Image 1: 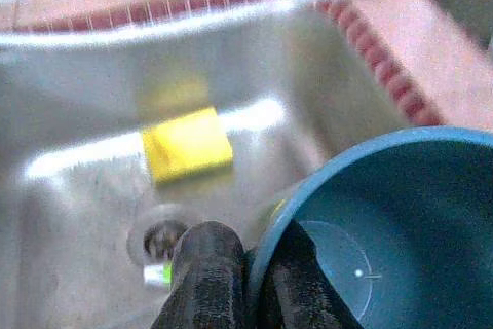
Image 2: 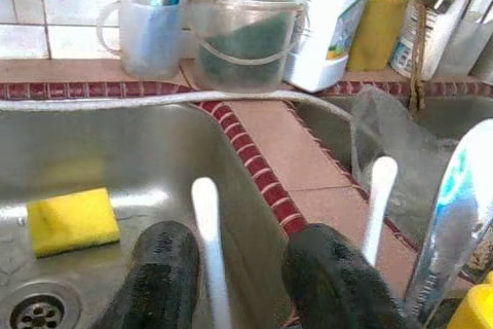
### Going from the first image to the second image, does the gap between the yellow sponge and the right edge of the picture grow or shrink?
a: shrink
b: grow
b

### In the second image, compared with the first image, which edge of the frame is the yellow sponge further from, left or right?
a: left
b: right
b

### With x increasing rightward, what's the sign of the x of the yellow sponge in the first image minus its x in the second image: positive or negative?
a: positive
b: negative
a

